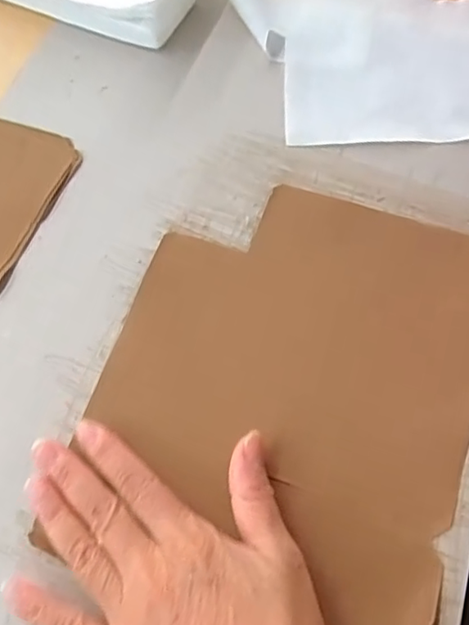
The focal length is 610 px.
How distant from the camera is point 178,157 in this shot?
399 millimetres

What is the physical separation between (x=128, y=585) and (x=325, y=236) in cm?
21.8

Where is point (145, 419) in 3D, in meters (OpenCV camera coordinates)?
(-0.048, 0.057, 0.333)

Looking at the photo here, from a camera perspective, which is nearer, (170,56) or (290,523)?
(290,523)

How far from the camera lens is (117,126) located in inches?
16.09

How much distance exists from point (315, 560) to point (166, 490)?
0.079 metres

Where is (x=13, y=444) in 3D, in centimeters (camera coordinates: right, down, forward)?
(-12.0, 7.1, 33.4)

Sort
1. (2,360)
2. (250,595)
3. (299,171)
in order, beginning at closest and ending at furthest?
(250,595) < (2,360) < (299,171)

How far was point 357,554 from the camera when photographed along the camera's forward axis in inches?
12.13

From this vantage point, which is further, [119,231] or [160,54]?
[160,54]

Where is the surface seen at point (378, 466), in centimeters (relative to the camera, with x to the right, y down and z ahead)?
(7.3, 7.8, 32.2)

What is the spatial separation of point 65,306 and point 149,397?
78 mm

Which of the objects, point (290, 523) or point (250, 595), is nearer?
point (250, 595)

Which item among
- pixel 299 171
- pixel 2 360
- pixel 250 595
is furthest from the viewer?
pixel 299 171

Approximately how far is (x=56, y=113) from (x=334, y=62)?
0.659ft

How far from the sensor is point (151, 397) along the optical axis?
1.112 ft

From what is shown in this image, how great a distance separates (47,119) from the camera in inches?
16.19

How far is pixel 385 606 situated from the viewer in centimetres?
29.7

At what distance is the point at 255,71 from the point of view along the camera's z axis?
422 mm

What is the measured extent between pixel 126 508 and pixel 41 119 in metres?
0.267

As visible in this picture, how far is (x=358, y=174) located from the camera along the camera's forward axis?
0.387 meters

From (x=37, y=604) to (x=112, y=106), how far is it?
1.002ft

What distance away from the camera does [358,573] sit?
0.305 m
